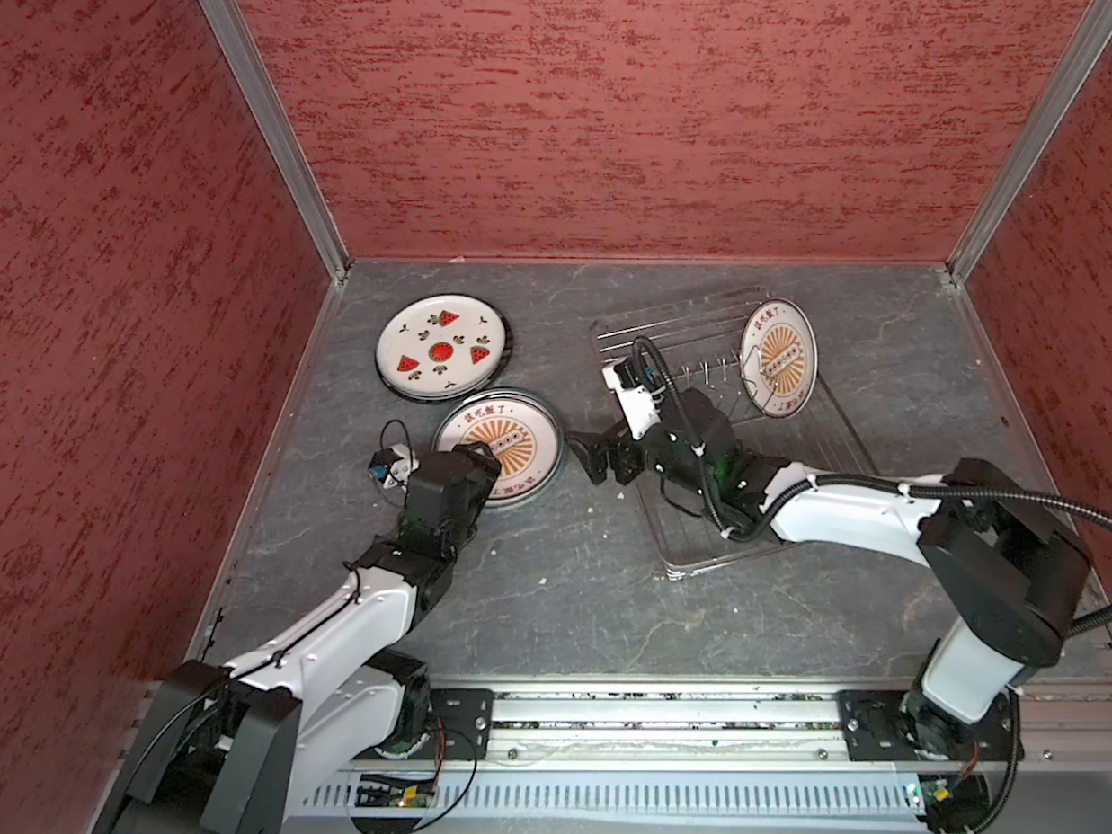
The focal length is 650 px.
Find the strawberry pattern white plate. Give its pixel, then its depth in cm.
(434, 345), 107.9 cm
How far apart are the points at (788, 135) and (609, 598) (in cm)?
75.9
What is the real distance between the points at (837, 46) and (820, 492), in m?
0.675
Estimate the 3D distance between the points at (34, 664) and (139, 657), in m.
0.147
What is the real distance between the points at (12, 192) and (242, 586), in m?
0.541
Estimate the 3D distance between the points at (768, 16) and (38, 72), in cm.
83.9
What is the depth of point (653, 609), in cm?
84.2
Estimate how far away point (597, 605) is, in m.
0.842
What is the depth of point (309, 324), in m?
1.204
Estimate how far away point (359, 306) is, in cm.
118.9
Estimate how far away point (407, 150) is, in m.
1.095
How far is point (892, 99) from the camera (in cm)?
101.8
